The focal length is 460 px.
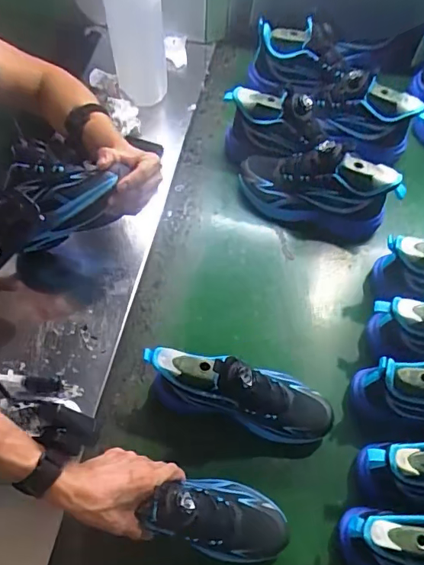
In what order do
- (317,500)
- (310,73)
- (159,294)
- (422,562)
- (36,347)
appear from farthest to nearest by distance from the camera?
(310,73), (159,294), (36,347), (317,500), (422,562)

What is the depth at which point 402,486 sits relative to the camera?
0.56 m

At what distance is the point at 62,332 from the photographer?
0.70 meters

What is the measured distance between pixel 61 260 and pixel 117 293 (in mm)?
125

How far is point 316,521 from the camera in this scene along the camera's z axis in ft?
1.97

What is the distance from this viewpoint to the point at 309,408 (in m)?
0.62

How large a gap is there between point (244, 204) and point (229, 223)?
4.2 centimetres

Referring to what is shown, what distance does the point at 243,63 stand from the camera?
1.00 metres

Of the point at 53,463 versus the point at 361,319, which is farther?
the point at 361,319

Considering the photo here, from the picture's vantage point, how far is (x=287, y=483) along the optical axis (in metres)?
0.63

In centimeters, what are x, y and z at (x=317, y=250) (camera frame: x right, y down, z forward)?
(18.3, -5.1, 81.4)

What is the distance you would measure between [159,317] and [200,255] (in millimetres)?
138

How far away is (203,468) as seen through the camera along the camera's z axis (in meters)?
0.65

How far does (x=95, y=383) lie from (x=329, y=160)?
0.49m

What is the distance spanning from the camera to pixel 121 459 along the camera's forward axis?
1.680 ft

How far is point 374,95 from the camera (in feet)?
2.75

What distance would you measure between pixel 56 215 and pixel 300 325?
0.41 m

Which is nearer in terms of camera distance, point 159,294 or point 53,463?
point 53,463

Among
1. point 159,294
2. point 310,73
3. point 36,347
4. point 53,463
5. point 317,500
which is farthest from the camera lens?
point 310,73

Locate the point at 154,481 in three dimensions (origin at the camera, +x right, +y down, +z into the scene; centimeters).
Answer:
(-6.4, 22.3, 48.9)

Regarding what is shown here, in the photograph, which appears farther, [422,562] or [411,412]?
[411,412]

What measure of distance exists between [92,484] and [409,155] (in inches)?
31.05

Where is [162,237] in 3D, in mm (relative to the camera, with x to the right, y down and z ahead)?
(-84, -72, 801)
